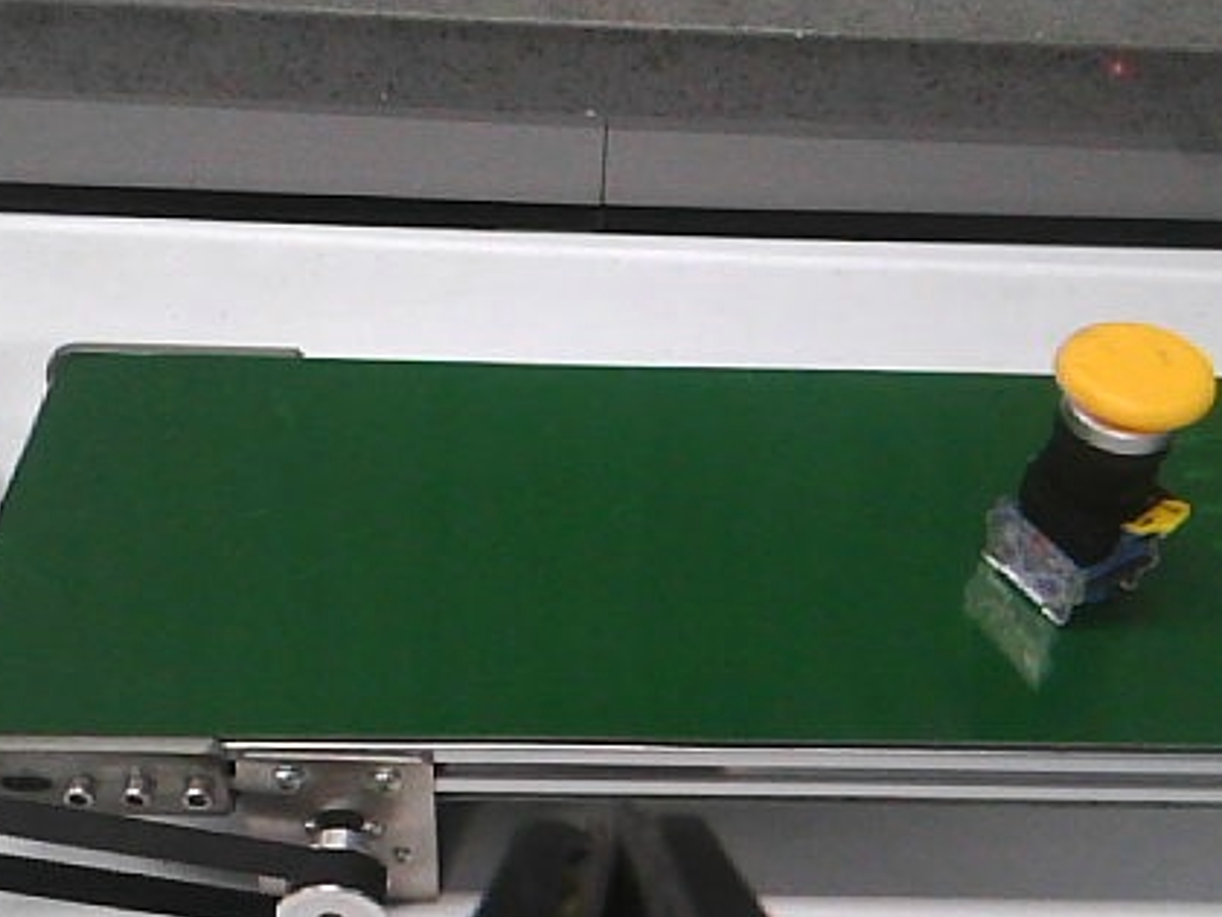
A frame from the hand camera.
<question>In standard image coordinates, is the x value of the yellow cap seen at (1141,379) less than half the image width?</question>
<answer>No</answer>
<question>If the robot grabbed at the view's centre and missed the yellow cap seen at (1141,379), on which side of the yellow cap seen at (1141,379) did that attempt land, left or right?</question>
<answer>Left</answer>
